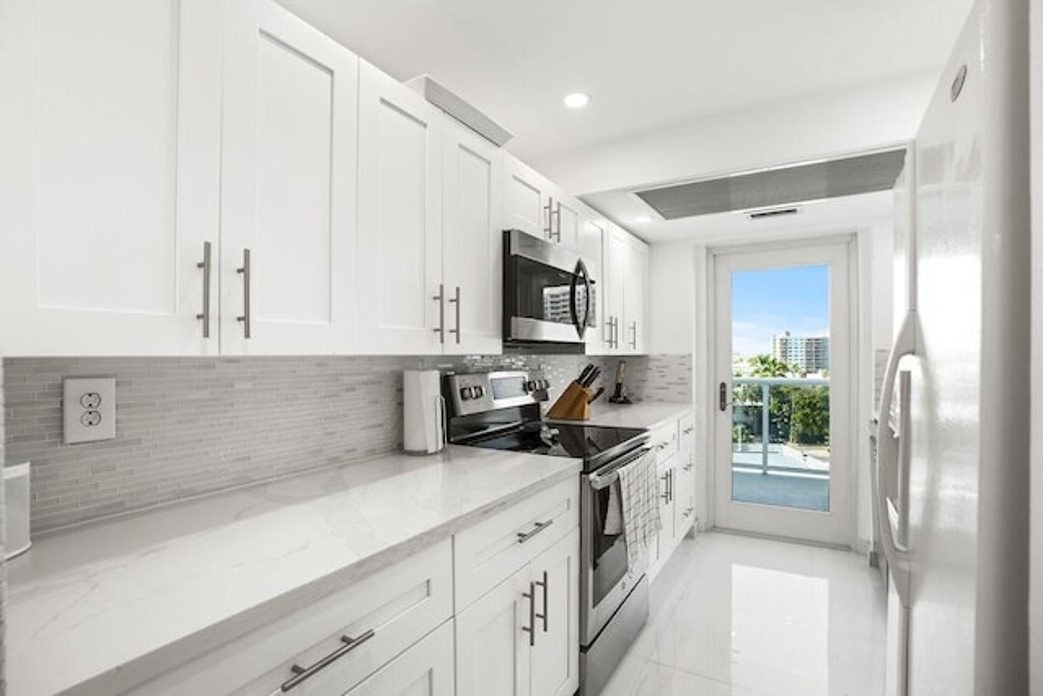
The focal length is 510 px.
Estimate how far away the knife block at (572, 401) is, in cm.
291.4
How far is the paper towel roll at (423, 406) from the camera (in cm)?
188.2
